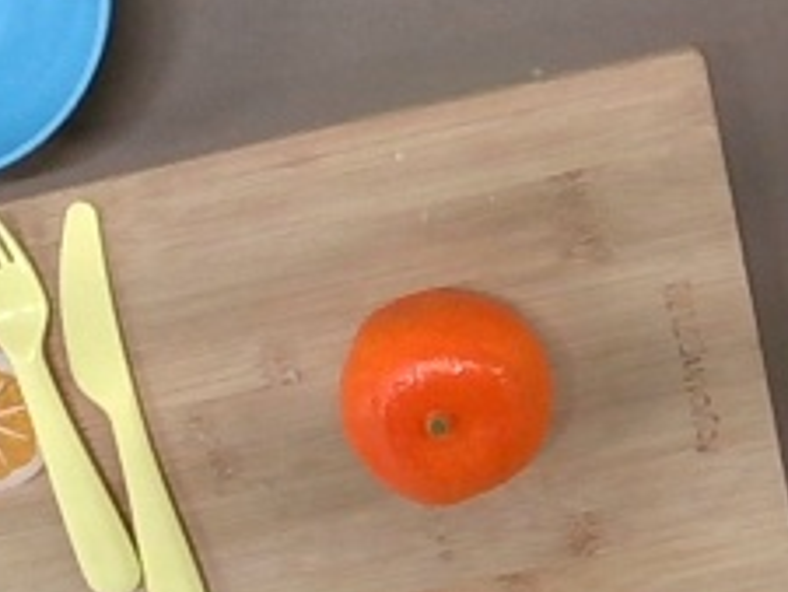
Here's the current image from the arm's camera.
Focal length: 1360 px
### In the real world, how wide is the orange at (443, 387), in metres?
0.072 metres

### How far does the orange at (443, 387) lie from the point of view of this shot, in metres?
0.455 metres

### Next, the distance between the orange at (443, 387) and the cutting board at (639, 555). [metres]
0.128 metres

